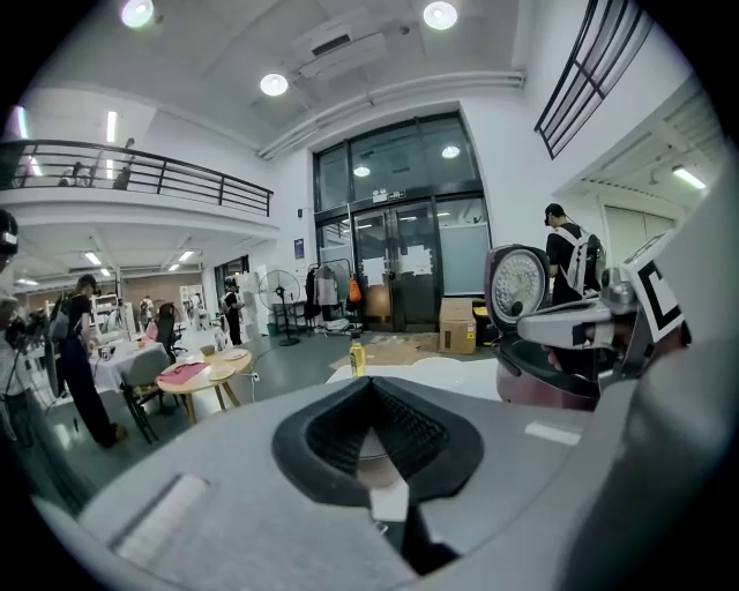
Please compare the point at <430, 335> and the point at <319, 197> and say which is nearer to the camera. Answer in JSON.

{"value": "point at <430, 335>"}

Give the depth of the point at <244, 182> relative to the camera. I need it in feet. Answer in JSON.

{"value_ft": 9.9}

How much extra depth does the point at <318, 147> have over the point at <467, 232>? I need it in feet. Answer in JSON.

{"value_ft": 2.3}

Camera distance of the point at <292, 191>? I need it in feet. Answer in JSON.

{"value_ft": 11.6}

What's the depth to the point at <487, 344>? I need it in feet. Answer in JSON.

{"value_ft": 7.2}

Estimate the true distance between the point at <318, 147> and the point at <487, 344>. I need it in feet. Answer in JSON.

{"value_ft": 17.4}

